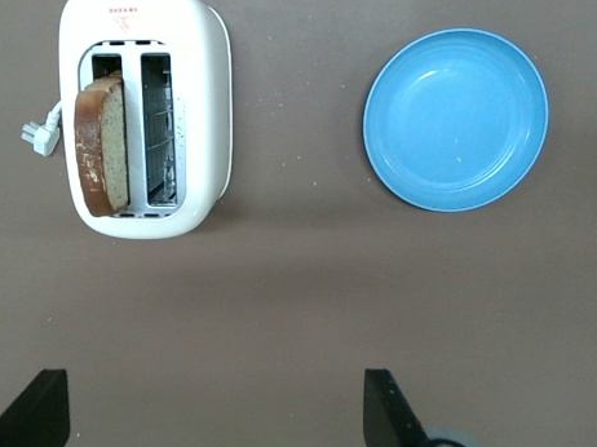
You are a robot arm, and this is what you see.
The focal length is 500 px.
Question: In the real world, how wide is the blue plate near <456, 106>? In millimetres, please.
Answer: 198 mm.

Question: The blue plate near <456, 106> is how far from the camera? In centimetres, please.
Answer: 55.6 cm.

